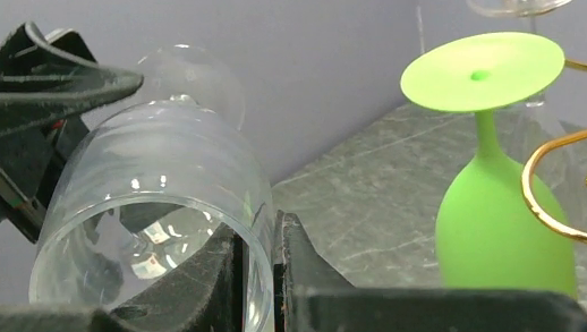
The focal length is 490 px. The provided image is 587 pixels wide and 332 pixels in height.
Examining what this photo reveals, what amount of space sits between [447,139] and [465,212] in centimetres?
53.1

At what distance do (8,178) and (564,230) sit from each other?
0.776ft

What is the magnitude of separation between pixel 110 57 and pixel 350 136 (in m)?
0.45

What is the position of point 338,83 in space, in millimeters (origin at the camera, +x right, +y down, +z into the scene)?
(77, -143, 855)

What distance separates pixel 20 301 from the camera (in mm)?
691

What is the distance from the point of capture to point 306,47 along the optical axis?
79.8 centimetres

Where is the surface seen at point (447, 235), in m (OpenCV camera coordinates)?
(0.092, 0.041, 0.296)

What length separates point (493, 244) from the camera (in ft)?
0.89

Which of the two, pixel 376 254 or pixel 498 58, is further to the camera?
pixel 376 254

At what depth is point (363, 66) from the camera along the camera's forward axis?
2.861 ft

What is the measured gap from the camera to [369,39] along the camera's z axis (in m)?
0.86

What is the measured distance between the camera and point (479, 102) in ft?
0.73

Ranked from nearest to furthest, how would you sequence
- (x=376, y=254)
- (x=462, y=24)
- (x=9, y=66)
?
1. (x=9, y=66)
2. (x=376, y=254)
3. (x=462, y=24)

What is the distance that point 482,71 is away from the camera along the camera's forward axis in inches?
9.67

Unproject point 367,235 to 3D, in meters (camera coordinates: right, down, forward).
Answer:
(0.099, 0.093, 0.665)

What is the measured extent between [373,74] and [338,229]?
0.33 m

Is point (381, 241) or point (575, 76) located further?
point (575, 76)

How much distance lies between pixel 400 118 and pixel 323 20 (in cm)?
22.3

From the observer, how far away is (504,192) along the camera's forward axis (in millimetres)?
267

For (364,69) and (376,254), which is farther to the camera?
(364,69)

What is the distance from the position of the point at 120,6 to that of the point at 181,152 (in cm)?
55.8

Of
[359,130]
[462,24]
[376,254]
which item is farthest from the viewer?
[359,130]

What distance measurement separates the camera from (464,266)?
290mm
